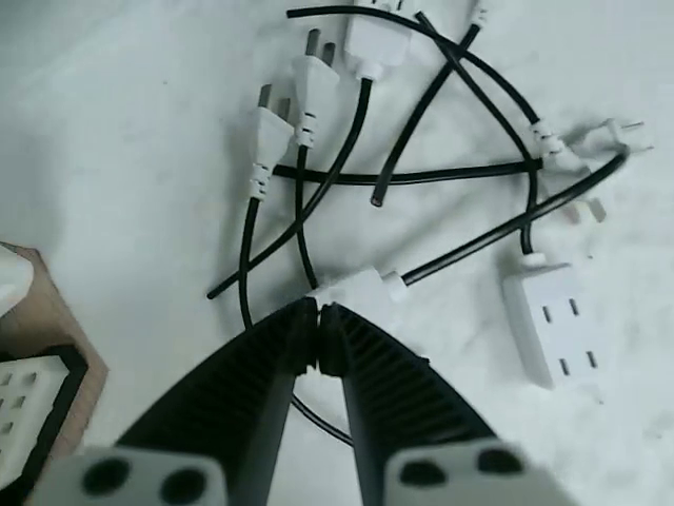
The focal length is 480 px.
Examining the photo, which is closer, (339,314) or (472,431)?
(472,431)

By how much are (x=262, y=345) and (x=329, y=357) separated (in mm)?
19

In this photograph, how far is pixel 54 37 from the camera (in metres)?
0.244

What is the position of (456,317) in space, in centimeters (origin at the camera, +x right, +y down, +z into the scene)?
(5.9, 3.3, 22.3)

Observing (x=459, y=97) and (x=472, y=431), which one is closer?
(x=472, y=431)

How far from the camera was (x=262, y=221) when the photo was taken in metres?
0.229

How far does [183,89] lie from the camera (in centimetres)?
24.1

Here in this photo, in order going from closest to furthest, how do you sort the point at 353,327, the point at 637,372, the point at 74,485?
the point at 74,485 < the point at 353,327 < the point at 637,372

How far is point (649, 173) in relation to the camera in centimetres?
23.9

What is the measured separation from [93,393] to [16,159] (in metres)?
0.119

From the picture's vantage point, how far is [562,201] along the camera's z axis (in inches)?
8.09

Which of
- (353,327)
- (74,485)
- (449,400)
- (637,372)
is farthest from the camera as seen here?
(637,372)

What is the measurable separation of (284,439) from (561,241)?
0.521ft

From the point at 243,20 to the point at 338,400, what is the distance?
0.196 meters

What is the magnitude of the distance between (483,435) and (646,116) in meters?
0.233

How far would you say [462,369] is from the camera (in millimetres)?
219

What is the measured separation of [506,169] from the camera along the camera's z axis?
0.230 m

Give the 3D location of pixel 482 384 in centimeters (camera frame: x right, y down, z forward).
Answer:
(6.9, 6.2, 21.8)

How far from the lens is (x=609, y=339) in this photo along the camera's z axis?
0.731 feet

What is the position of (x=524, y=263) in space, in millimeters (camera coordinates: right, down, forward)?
(89, 8, 220)

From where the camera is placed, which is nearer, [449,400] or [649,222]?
[449,400]

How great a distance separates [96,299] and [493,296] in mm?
185

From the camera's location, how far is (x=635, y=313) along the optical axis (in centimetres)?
22.5
